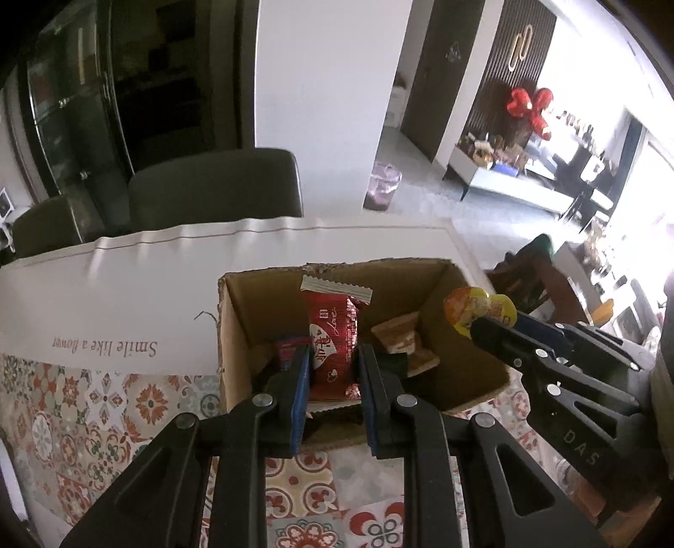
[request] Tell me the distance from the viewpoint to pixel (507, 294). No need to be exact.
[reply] About 57 centimetres.
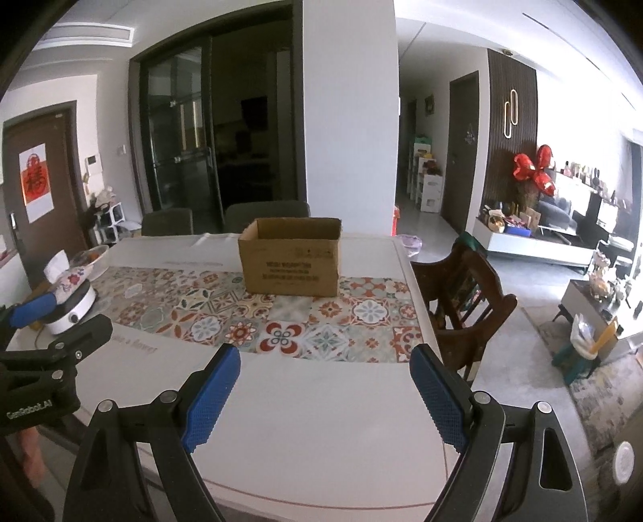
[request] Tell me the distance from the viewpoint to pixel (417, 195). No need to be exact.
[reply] About 366 centimetres.
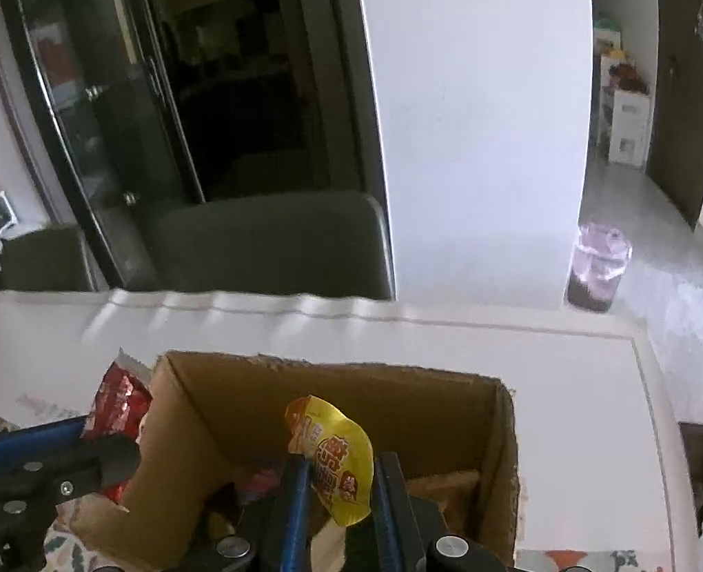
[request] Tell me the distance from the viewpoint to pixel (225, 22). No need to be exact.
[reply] About 230 centimetres.
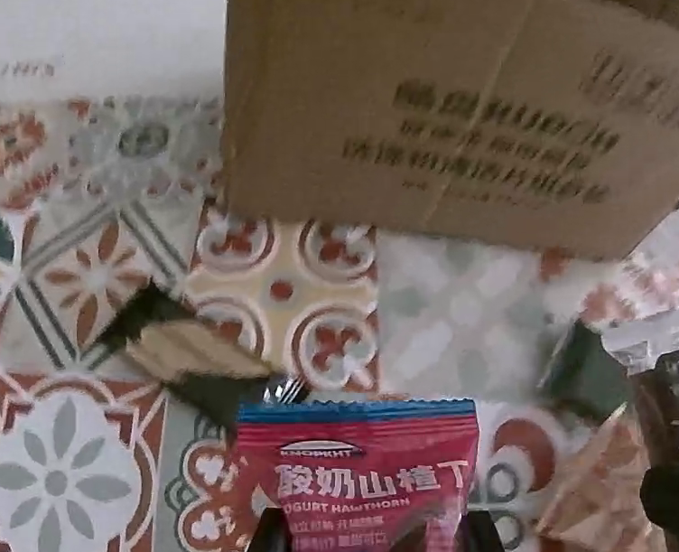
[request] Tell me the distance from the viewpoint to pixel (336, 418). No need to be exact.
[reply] About 12 centimetres.
